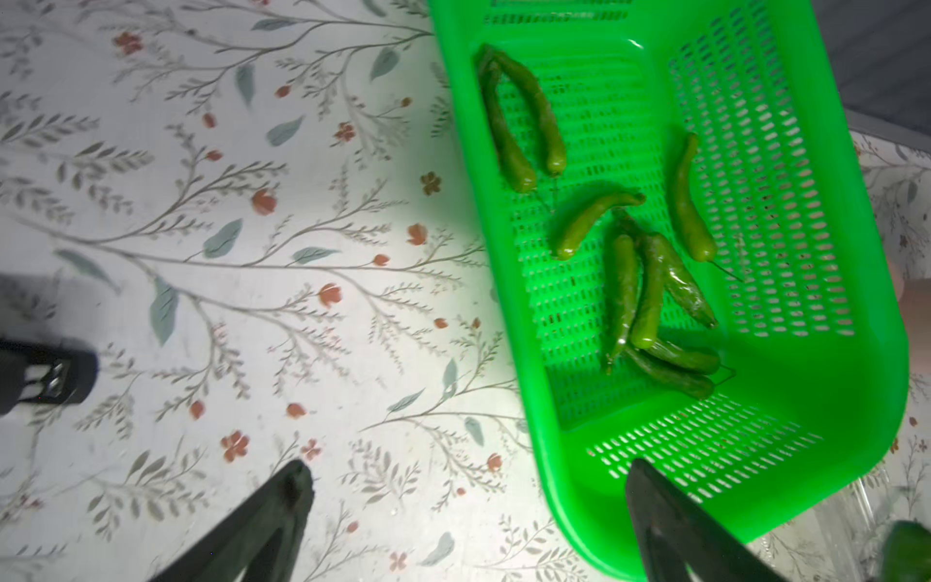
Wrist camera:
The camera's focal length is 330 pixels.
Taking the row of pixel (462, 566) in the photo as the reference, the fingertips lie above it.
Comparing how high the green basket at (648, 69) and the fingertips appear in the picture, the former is higher.
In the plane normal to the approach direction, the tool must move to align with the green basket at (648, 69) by 17.1 cm right and 12.3 cm up.
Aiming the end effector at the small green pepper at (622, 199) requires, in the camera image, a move up.
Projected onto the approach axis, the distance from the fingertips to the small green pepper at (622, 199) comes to 20.8 cm.
